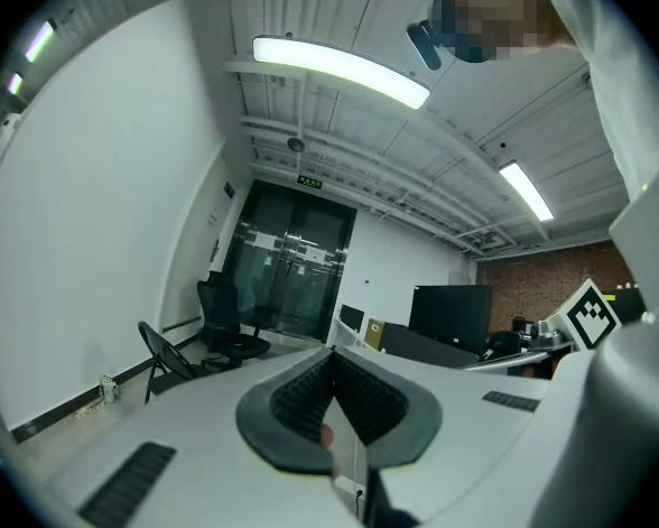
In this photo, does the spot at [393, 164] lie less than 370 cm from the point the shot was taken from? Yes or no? Yes.
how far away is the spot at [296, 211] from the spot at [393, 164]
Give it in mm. My estimate is 1724 mm.
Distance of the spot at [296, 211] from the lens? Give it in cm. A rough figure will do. Around 283 cm.
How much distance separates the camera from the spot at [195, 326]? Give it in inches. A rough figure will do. I'd estimate 74 in.
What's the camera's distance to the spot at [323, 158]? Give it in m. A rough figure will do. Approximately 2.20 m.
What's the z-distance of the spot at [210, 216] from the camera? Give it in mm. Estimated at 1739 mm.
